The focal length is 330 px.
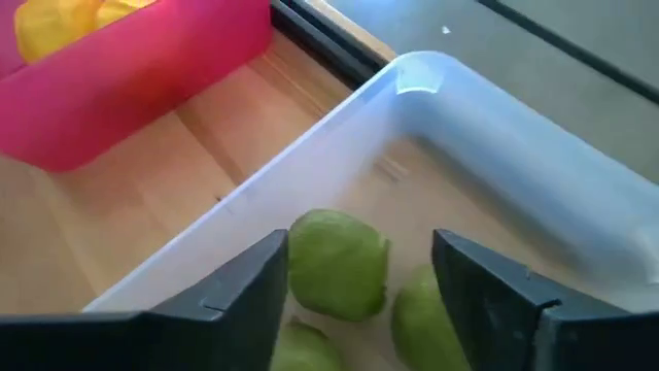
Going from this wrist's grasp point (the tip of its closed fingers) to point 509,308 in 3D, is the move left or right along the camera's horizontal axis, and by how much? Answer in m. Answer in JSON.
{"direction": "right", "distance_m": 0.025}

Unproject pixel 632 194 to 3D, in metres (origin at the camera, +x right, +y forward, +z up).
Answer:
(0.100, 0.112, -0.003)

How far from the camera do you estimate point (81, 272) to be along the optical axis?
171 mm

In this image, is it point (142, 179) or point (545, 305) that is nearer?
point (545, 305)

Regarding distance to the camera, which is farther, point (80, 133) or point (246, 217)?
point (80, 133)

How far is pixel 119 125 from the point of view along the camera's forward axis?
0.642 ft

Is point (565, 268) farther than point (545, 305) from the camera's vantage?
Yes

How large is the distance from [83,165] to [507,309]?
0.230m

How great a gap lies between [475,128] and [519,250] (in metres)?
0.066

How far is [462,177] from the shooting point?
176mm

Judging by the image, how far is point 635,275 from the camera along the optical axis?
0.383 feet

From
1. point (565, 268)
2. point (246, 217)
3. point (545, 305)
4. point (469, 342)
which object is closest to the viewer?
point (545, 305)

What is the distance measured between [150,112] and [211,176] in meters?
0.058

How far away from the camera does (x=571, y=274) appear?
15.1 cm

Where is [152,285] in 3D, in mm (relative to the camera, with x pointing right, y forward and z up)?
(-60, 110, -33)

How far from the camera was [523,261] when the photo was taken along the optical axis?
0.162 m

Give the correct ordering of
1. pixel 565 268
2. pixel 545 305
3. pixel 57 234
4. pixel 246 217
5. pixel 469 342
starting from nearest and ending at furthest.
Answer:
pixel 545 305 < pixel 469 342 < pixel 246 217 < pixel 565 268 < pixel 57 234

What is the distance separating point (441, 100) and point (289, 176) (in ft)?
0.249

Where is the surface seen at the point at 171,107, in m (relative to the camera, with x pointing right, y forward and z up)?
(-0.105, 0.213, 0.050)

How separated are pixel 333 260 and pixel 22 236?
0.584ft

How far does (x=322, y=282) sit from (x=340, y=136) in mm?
59

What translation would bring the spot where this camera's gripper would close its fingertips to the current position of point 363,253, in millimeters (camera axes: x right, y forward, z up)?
(0, 19, -7)

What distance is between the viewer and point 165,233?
179 millimetres

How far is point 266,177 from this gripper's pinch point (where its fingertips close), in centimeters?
4.3

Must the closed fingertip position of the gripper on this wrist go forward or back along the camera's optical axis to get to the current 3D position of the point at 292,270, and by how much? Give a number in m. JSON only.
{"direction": "forward", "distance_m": 0.020}

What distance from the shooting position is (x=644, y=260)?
0.376 ft

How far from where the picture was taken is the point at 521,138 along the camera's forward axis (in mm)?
132
